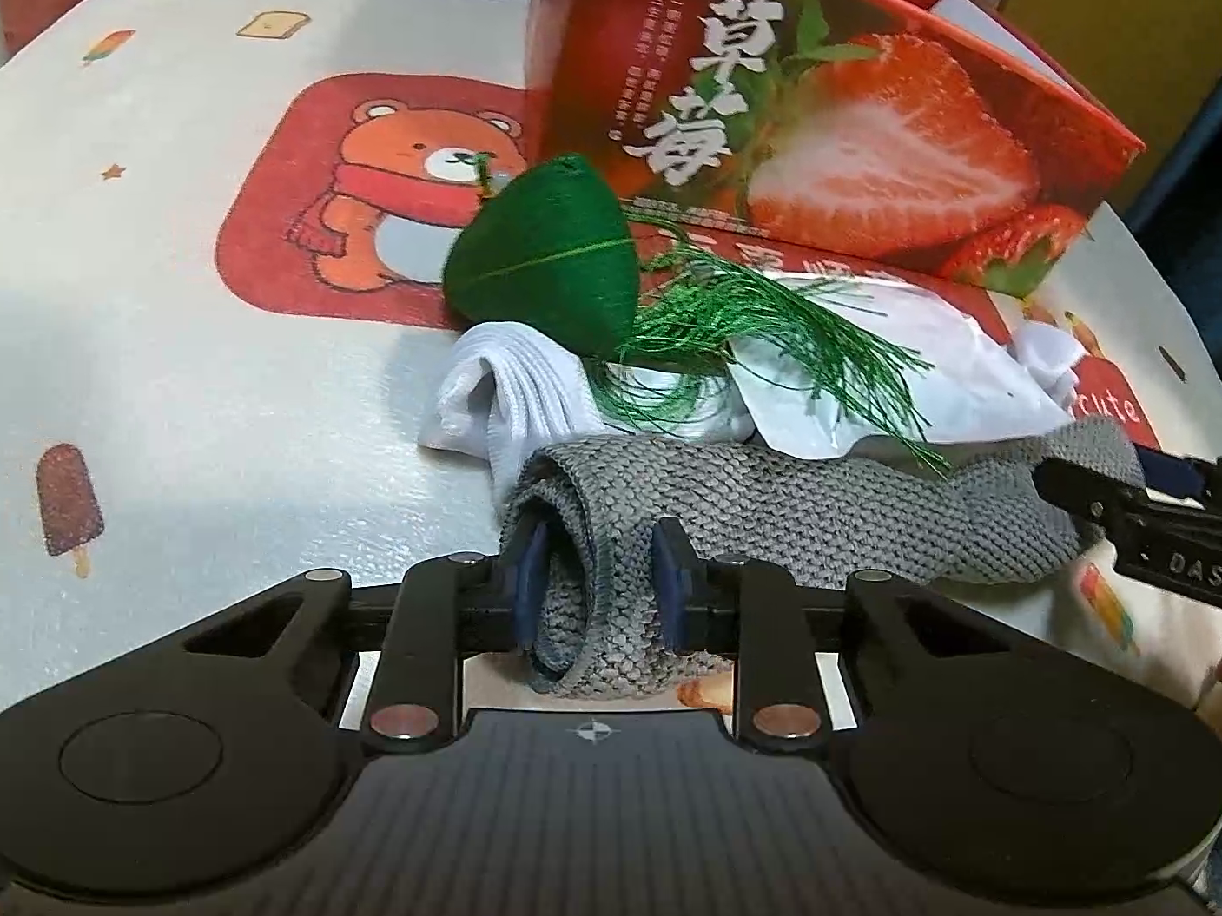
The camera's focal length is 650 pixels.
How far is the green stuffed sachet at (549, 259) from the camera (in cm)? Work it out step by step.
Actual size: about 4.9 cm
Edges: (529, 325), (582, 159)
Apparent size = sqrt((582 - 529)^2 + (325 - 159)^2) = 174 px
Depth = focal length * actual size / apparent size = 650 * 4.9 / 174 = 18.3 cm
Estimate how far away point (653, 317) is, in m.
0.200
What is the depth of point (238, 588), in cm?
14.2
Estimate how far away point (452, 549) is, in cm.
16.6
